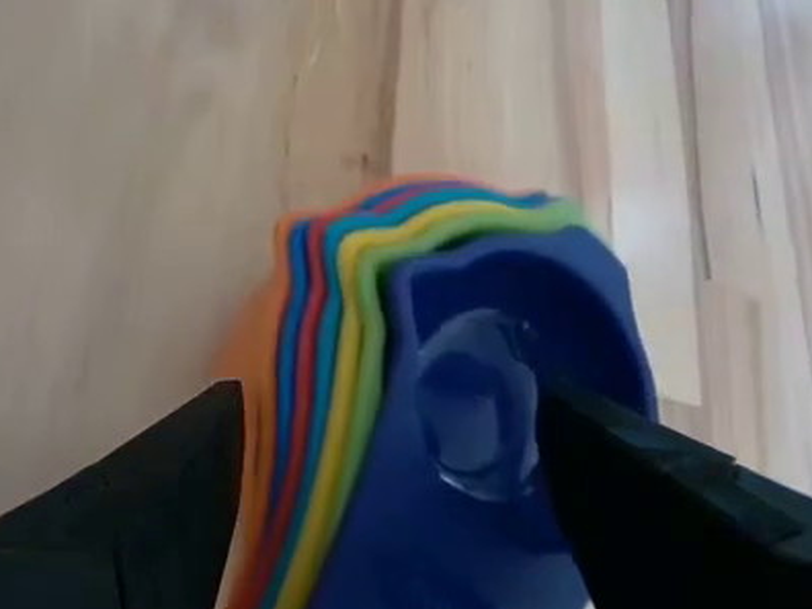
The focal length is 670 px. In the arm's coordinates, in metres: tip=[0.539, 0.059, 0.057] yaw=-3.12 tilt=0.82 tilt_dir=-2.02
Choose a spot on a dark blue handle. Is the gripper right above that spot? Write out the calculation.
Dark blue handle: at (509, 329)
Where the gripper would land: (400, 403)
Error right in the picture ≈ 0.020 m
Error up in the picture ≈ 0.015 m
Picture right, in the arm's axes = (cos(yaw), sin(yaw)) = (cos(-3.12), sin(-3.12)) = (-1.000, -0.022)
Picture up, in the arm's axes = (-sin(yaw), cos(yaw)) = (0.022, -1.000)
Move = error right × picture right + error up × picture up = 0.020 × (-1.000, -0.022) + 0.015 × (0.022, -1.000) = (-0.020, -0.015) m
Target = tip + move = (0.539, 0.059) + (-0.020, -0.015) = (0.519, 0.044) m
Distance to move = √((-0.020)² + (-0.015)²) = 0.025 m
Lined up (within 0.02 m)? 0.025 ≥ 0.02, so no
